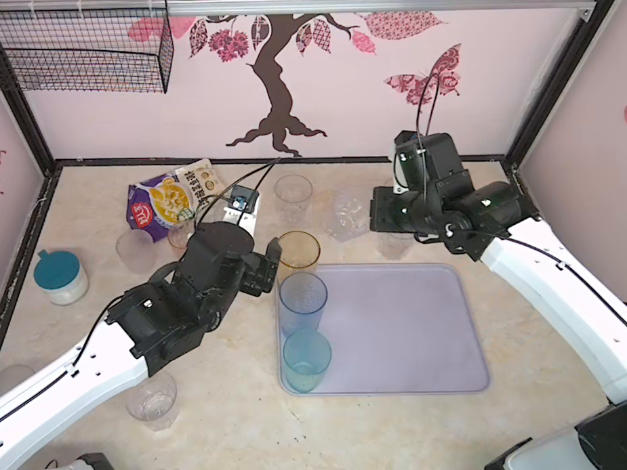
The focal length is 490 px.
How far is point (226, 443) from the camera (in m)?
0.825
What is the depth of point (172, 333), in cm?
49.3
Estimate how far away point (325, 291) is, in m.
0.842
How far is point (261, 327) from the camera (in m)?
0.955
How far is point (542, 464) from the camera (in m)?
0.592
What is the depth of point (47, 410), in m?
0.435
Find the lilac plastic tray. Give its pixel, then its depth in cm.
(405, 332), 92.5 cm
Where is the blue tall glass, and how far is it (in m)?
(303, 294), 0.901 m
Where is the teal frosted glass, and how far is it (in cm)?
(307, 355), 88.8 cm
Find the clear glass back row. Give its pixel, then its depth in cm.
(293, 191), 113.7 cm
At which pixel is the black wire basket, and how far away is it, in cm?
(120, 49), 81.2 cm
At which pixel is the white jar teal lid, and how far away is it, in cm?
(57, 272), 95.1 cm
